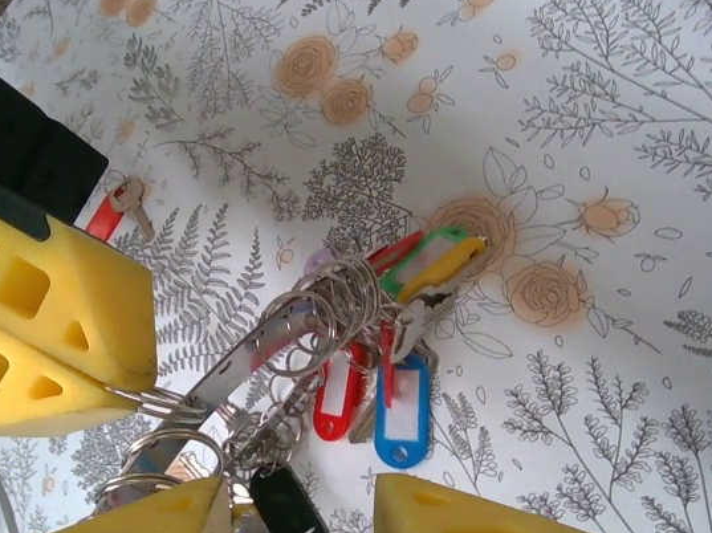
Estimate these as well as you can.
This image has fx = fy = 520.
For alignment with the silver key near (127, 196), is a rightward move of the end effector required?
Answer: No
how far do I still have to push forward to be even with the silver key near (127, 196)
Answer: 0.271 m
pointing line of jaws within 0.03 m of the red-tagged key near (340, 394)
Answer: No
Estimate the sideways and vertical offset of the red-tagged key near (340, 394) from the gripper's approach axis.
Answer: Right by 0.020 m; down by 0.067 m
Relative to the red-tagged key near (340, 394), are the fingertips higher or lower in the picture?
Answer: Lower
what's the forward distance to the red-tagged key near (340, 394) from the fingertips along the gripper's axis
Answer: 0.127 m
